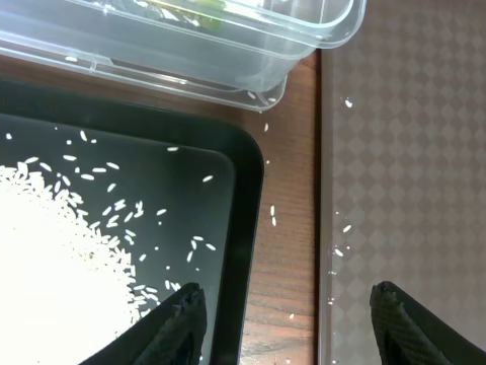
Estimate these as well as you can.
The axial distance from the jaws to the black tray @ (44,115) is 11.5 centimetres.
For pointing at the black tray @ (44,115), the required shift in the wrist image is up.
Lining my fingers up with the black tray @ (44,115) takes a sideways move of 13.9 centimetres left.
